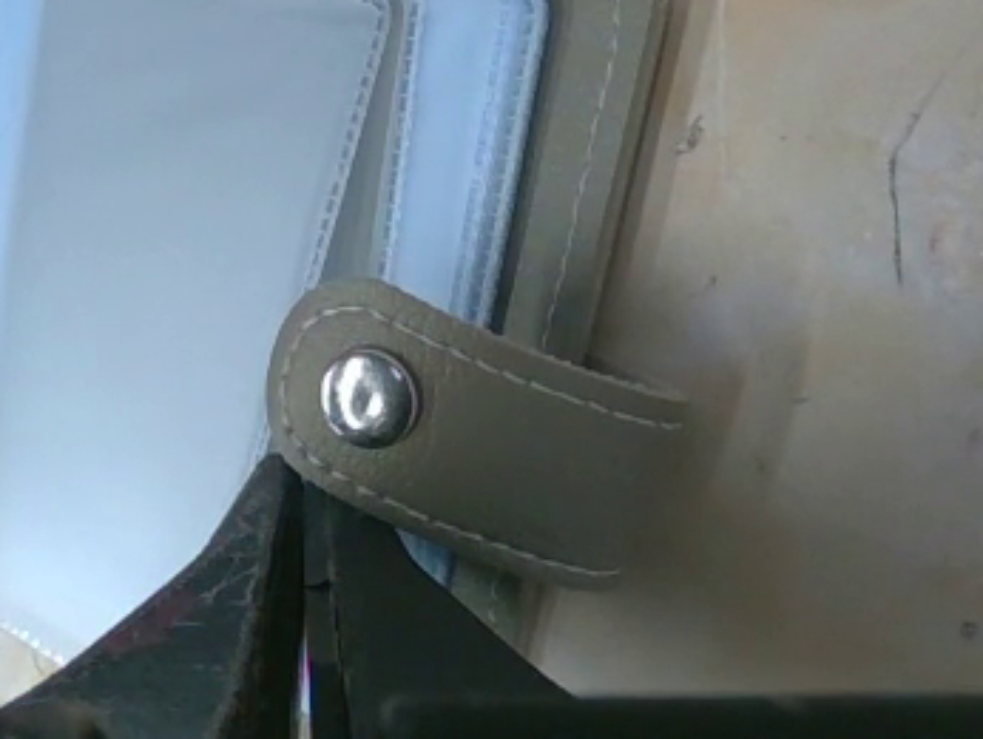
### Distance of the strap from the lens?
approximately 12 centimetres

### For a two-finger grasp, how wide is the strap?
approximately 2 centimetres

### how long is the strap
approximately 4 centimetres

